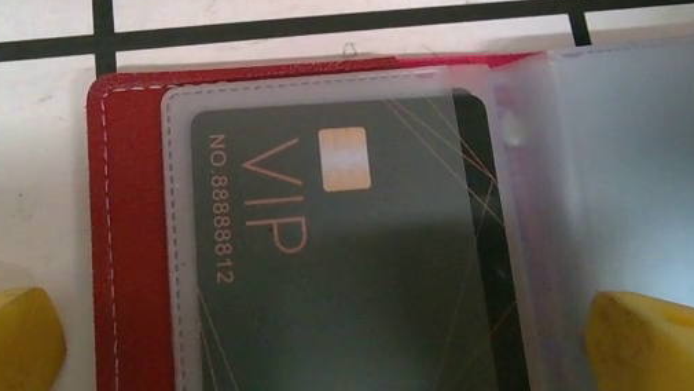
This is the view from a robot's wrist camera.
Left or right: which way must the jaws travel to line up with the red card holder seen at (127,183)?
Confirmed: left.

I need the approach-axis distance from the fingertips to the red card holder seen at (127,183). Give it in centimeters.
1.0 cm.

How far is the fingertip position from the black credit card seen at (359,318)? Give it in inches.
approx 0.3 in

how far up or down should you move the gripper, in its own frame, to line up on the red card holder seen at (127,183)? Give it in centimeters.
Move 2.1 cm up.

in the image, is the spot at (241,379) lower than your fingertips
Yes.

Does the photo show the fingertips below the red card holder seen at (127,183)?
Yes.

